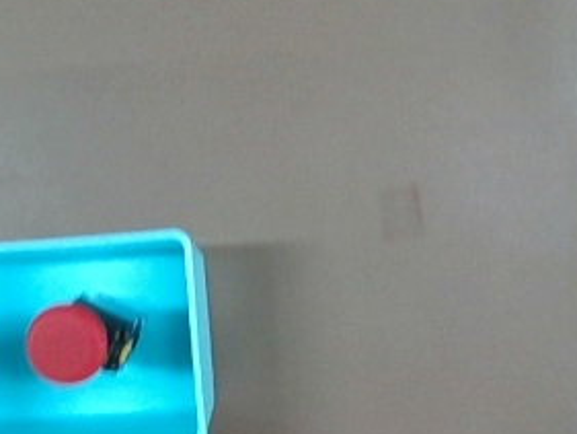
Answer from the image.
The span of the red button from edge to edge is 3.8 centimetres.
